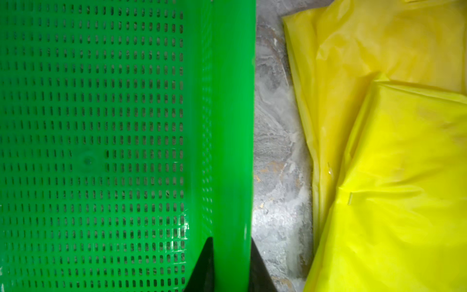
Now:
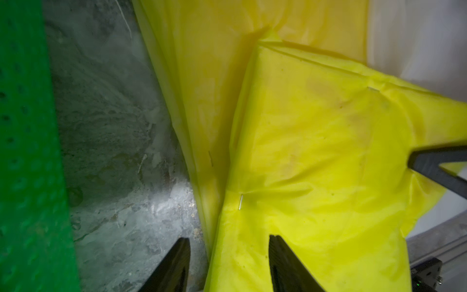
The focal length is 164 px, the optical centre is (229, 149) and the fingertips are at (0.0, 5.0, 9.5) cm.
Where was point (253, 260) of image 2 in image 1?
[362, 247]
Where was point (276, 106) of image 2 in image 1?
[389, 125]
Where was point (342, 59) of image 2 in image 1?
[445, 91]
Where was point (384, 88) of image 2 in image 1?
out of view
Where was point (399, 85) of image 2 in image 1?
out of view
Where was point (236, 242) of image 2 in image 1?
[347, 231]
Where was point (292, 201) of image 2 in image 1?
[401, 201]
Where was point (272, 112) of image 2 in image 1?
[385, 129]
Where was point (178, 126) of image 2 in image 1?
[311, 143]
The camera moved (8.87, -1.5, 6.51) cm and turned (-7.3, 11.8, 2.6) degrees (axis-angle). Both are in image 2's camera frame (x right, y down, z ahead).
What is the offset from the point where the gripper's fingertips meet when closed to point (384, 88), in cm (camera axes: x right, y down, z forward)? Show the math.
In image 1: out of view, so can't triangulate
Estimated depth: about 13.9 cm
Right of the camera: about 13.2 cm
Down from the camera: about -4.9 cm
From the fingertips = (right, down, depth) - fingertips = (13.2, -4.9, 13.9) - (0.0, 5.0, 9.5) = (13.2, -9.9, 4.4) cm
Is that point where the fingertips would close? no
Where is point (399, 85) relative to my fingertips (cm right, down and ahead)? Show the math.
In image 1: out of view, so can't triangulate
Estimated depth: about 14.4 cm
Right of the camera: about 15.0 cm
Down from the camera: about -5.3 cm
From the fingertips = (right, down, depth) - fingertips = (15.0, -5.3, 14.4) - (0.0, 5.0, 9.5) = (15.0, -10.3, 4.9) cm
Is that point where the fingertips would close? no
